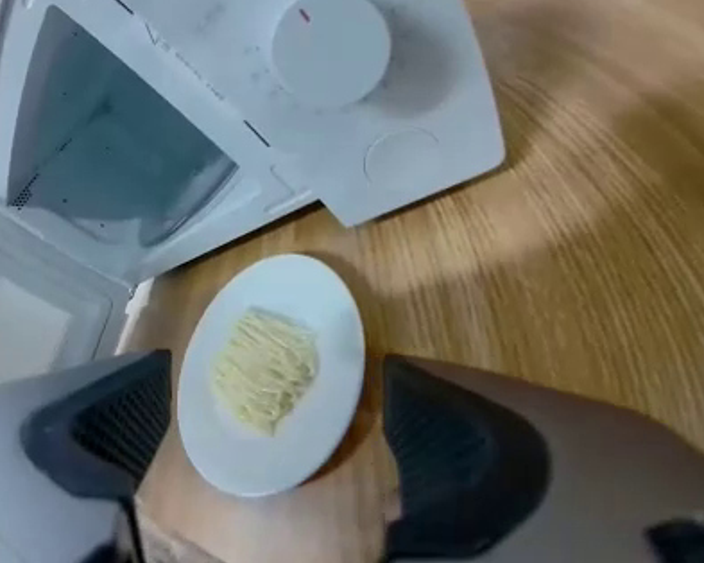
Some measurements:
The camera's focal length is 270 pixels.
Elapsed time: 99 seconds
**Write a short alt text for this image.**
Gripper fingers on either side of a white plate of pale strands near an open microwave.

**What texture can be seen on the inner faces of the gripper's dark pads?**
They have a ridged, grid-like texture.

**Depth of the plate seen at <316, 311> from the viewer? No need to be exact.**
16 cm.

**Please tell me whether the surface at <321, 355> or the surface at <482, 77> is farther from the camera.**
The surface at <321, 355>.

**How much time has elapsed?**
99 seconds

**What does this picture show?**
A plate of pale, noodle-like strands sits on a wooden surface between two dark gripper fingers, beside a white microwave with its door open.

